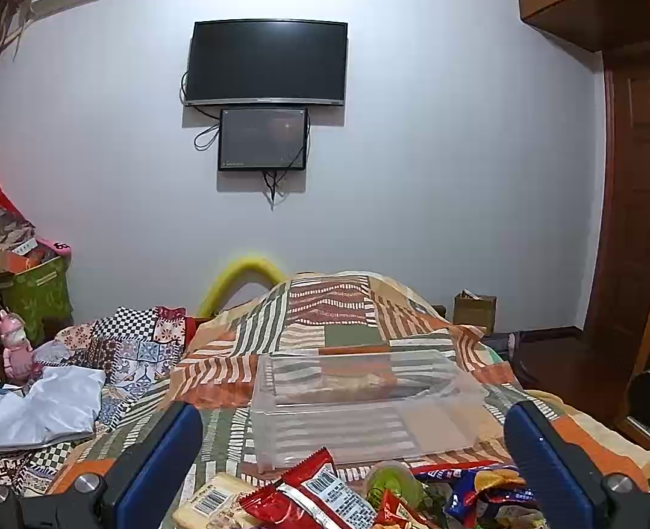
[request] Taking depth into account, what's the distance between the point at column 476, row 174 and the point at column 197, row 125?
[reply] About 1.42 m
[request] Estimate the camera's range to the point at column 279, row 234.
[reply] About 1.75 m
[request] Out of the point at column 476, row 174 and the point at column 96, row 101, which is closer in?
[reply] The point at column 96, row 101
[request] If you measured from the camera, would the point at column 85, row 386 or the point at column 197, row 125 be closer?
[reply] The point at column 85, row 386
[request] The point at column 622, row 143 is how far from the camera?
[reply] About 1.65 m
